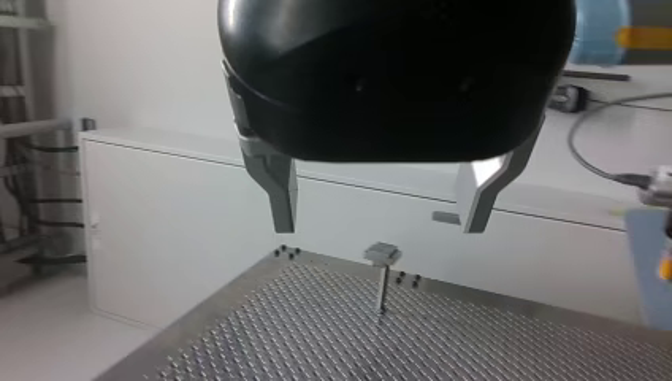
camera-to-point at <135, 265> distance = 1.8 metres
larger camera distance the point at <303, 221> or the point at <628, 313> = the point at <303, 221>
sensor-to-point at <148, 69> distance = 1.8 metres
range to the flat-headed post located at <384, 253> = 0.7 metres
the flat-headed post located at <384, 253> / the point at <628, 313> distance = 0.9 metres
